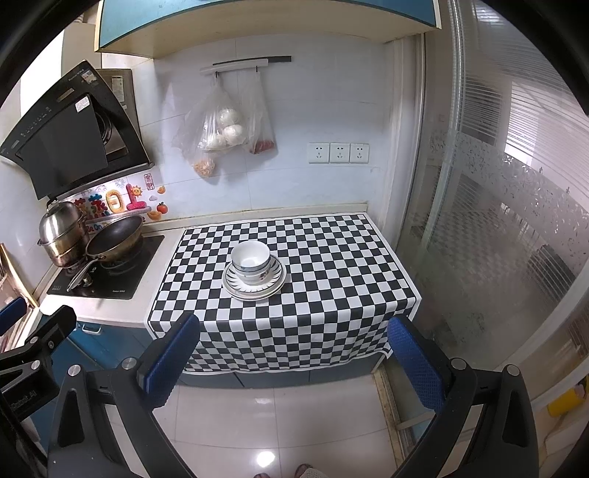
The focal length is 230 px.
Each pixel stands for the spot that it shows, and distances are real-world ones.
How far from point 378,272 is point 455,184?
0.368 m

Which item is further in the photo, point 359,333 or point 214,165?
point 214,165

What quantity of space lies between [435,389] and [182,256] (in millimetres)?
846

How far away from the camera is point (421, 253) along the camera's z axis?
2.521 feet

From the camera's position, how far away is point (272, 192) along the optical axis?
90.2cm

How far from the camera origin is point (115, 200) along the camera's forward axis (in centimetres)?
81.1

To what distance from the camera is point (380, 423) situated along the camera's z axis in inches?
31.43

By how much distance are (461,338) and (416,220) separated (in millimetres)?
471

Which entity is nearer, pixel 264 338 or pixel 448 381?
pixel 448 381

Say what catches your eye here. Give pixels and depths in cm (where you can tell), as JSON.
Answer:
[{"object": "tiled floor", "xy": [257, 423], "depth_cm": 83.0}, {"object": "frosted glass door", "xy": [497, 221]}]

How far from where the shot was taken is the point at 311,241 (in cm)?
81.8

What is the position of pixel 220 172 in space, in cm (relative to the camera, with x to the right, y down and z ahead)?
(-29.5, -29.0, 81.8)

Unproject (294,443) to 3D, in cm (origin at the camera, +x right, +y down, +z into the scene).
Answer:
(-1.0, 88.5, 74.8)

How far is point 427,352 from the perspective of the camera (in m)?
0.078

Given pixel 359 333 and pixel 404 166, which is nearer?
pixel 359 333

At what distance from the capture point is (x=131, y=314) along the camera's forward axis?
542mm

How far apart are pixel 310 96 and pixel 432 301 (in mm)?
843

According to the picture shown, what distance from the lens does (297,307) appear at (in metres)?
0.582
